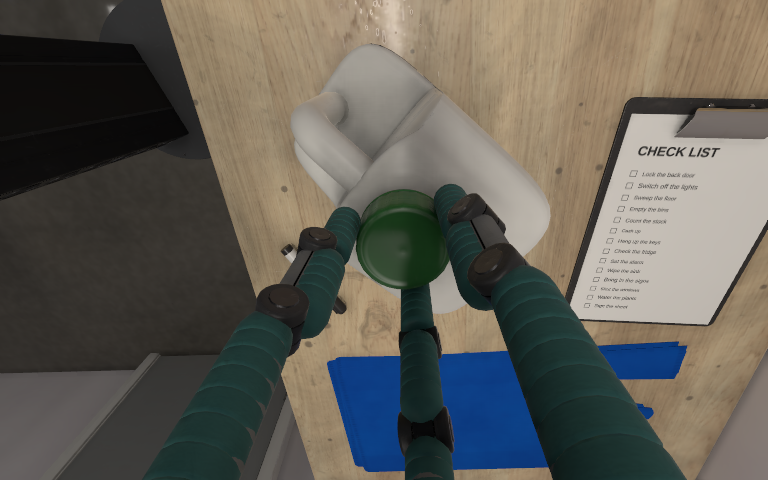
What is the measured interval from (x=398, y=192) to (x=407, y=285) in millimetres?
47

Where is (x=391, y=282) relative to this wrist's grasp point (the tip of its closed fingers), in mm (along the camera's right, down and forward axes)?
(-6, 17, 6)

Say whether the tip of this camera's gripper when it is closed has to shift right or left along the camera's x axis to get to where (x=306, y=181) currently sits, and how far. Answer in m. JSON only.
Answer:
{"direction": "left", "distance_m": 0.112}

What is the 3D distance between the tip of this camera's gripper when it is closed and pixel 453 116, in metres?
0.083

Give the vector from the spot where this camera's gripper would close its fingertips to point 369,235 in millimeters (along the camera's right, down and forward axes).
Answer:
(-16, -6, -5)

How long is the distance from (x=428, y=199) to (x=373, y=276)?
1.85 inches

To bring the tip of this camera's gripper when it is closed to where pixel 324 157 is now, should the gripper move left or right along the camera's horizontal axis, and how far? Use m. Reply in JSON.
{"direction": "left", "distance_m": 0.043}

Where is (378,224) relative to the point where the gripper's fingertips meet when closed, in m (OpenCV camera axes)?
(-0.012, -0.011, -0.008)

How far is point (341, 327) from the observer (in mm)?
564

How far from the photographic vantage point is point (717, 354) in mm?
547

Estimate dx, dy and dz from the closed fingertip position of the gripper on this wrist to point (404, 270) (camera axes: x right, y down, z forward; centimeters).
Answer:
(0.1, 1.1, 0.2)

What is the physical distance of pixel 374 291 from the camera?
0.528m

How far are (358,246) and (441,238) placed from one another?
0.130ft

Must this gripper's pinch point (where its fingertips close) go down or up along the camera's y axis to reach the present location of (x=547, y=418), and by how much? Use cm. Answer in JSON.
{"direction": "down", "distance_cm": 2.3}

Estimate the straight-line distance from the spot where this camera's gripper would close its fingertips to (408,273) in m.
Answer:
0.013

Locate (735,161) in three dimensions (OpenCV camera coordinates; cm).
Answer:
(41.8, -9.3, 40.7)

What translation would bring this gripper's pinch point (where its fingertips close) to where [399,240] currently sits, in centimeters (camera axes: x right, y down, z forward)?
(-0.2, -0.4, -0.5)

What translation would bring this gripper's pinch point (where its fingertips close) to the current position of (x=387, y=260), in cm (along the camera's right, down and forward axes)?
(-0.8, 0.6, 0.0)

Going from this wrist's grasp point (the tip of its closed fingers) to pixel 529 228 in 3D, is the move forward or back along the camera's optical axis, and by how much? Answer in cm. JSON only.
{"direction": "forward", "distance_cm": 4.8}

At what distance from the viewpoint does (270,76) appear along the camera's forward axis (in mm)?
397
